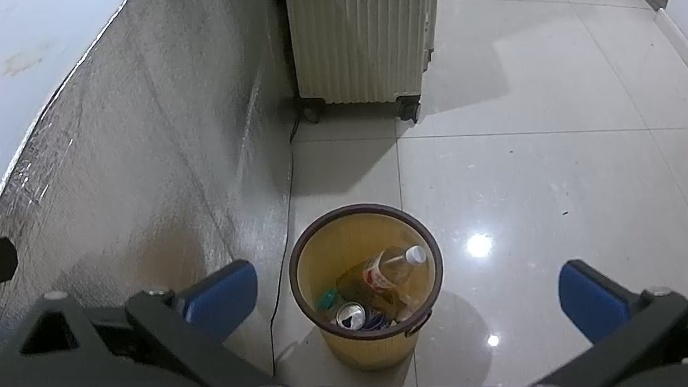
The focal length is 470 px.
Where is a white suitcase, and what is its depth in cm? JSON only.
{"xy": [361, 15], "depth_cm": 109.4}
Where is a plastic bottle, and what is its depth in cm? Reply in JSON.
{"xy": [393, 266], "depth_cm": 80.0}
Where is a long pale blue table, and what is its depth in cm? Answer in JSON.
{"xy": [25, 2], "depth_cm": 37.6}
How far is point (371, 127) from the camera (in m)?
1.32
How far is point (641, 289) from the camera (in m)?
0.98
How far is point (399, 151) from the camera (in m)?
1.26
